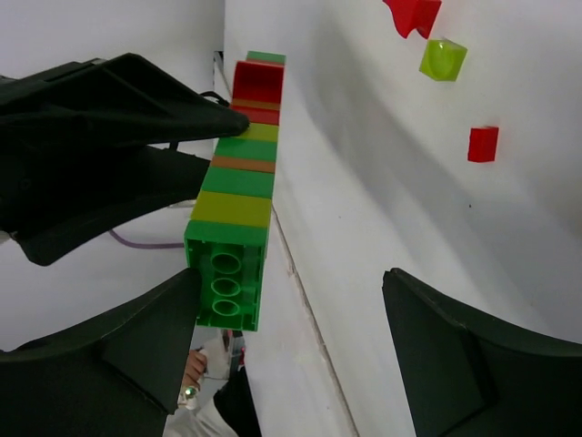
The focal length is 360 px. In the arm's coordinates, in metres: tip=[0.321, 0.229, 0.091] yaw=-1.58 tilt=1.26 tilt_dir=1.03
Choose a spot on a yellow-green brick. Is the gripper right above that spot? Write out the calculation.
Yellow-green brick: at (215, 207)
Where the gripper would land: (290, 274)
Offset right in the picture ≈ -0.019 m
Offset up in the picture ≈ 0.027 m
Picture right, in the arm's axes = (cos(yaw), sin(yaw)) = (cos(-1.58), sin(-1.58)) = (-0.009, -1.000)
Picture up, in the arm's axes = (-sin(yaw), cos(yaw)) = (1.000, -0.009)
Move = offset right × picture right + offset up × picture up = -0.019 × (-0.009, -1.000) + 0.027 × (1.000, -0.009) = (0.027, 0.019) m
New position = tip + move = (0.321, 0.229) + (0.027, 0.019) = (0.348, 0.248) m
Length of the move = √(0.027² + 0.019²) = 0.033 m
Lined up (within 0.02 m)? 0.033 ≥ 0.02, so no
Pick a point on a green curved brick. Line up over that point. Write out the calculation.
Green curved brick: at (443, 58)
Where the gripper would land: (290, 274)
Offset right in the picture ≈ -0.034 m (as if seen from straight overhead; perspective puts the point's pixel right of the landing spot)
Offset up in the picture ≈ 0.088 m
Picture right, in the arm's axes = (cos(yaw), sin(yaw)) = (cos(-1.58), sin(-1.58)) = (-0.009, -1.000)
Picture up, in the arm's axes = (-sin(yaw), cos(yaw)) = (1.000, -0.009)
Move = offset right × picture right + offset up × picture up = -0.034 × (-0.009, -1.000) + 0.088 × (1.000, -0.009) = (0.088, 0.033) m
New position = tip + move = (0.321, 0.229) + (0.088, 0.033) = (0.409, 0.262) m
Length of the move = √(0.088² + 0.033²) = 0.094 m
Lined up before the move (within 0.02 m)? 0.094 ≥ 0.02, so no
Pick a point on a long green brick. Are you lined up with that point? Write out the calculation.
Long green brick: at (275, 58)
Where the gripper would land: (290, 274)
Offset right in the picture ≈ -0.136 m
Offset up in the picture ≈ 0.094 m
Picture right, in the arm's axes = (cos(yaw), sin(yaw)) = (cos(-1.58), sin(-1.58)) = (-0.009, -1.000)
Picture up, in the arm's axes = (-sin(yaw), cos(yaw)) = (1.000, -0.009)
Move = offset right × picture right + offset up × picture up = -0.136 × (-0.009, -1.000) + 0.094 × (1.000, -0.009) = (0.095, 0.135) m
New position = tip + move = (0.321, 0.229) + (0.095, 0.135) = (0.416, 0.364) m
Length of the move = √(0.095² + 0.135²) = 0.165 m
Lined up (within 0.02 m)? 0.165 ≥ 0.02, so no
